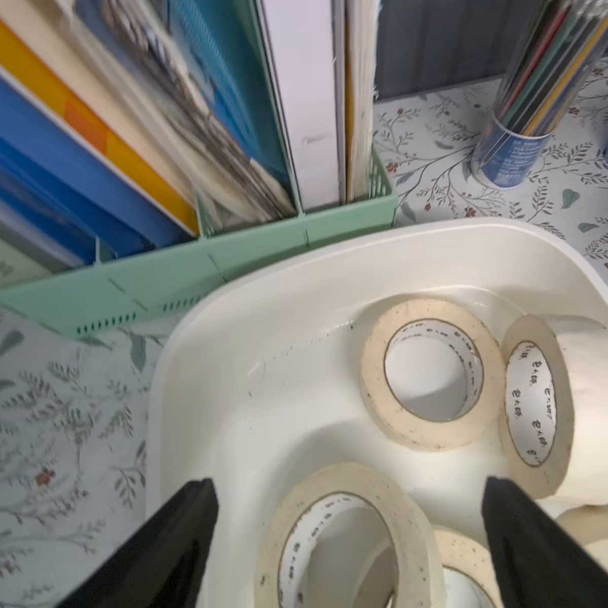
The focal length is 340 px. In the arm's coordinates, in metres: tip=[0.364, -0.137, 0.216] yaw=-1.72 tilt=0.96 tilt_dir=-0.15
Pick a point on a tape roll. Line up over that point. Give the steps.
Tape roll: at (569, 423)
Spot straight below the gripper: (347, 496)
Gap right in the image ≈ 0.125 m
Gap up in the image ≈ 0.033 m
Image right, in the arm's axes = (cos(yaw), sin(yaw)) = (cos(-1.72), sin(-1.72)) = (-0.149, -0.989)
Image up, in the arm's axes = (-sin(yaw), cos(yaw)) = (0.989, -0.149)
Move = gap right × image right + gap up × image up = 0.125 × (-0.149, -0.989) + 0.033 × (0.989, -0.149) = (0.014, -0.129) m
New position = tip + move = (0.364, -0.137) + (0.014, -0.129) = (0.378, -0.266) m
Distance to move = √(0.014² + (-0.129)²) = 0.130 m
Lined up before the move (within 0.02 m)? 0.130 ≥ 0.02, so no
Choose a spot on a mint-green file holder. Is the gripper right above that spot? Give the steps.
Mint-green file holder: at (103, 296)
Spot straight below the gripper: (347, 496)
Gap right in the image ≈ -0.205 m
Gap up in the image ≈ 0.140 m
Image right, in the arm's axes = (cos(yaw), sin(yaw)) = (cos(-1.72), sin(-1.72)) = (-0.149, -0.989)
Image up, in the arm's axes = (-sin(yaw), cos(yaw)) = (0.989, -0.149)
Move = gap right × image right + gap up × image up = -0.205 × (-0.149, -0.989) + 0.140 × (0.989, -0.149) = (0.169, 0.182) m
New position = tip + move = (0.364, -0.137) + (0.169, 0.182) = (0.533, 0.045) m
Distance to move = √(0.169² + 0.182²) = 0.248 m
Lined up (within 0.02 m)? 0.248 ≥ 0.02, so no
